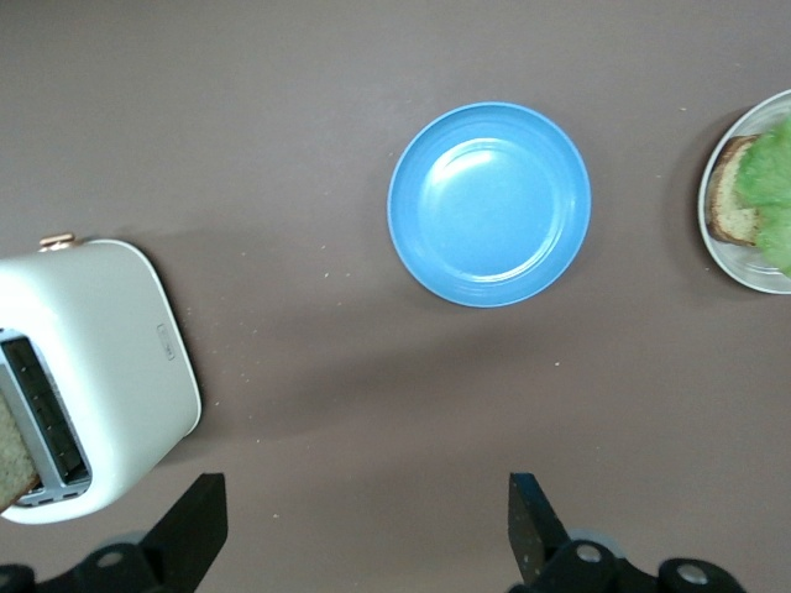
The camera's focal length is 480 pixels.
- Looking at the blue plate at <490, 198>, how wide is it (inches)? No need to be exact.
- about 8 inches
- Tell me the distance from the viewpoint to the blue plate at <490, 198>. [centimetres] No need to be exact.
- about 49 centimetres
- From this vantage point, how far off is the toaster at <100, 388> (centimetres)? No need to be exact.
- about 39 centimetres
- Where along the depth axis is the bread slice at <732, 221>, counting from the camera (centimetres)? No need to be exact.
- about 47 centimetres
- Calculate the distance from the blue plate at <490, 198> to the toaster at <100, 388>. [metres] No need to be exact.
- about 0.39 metres
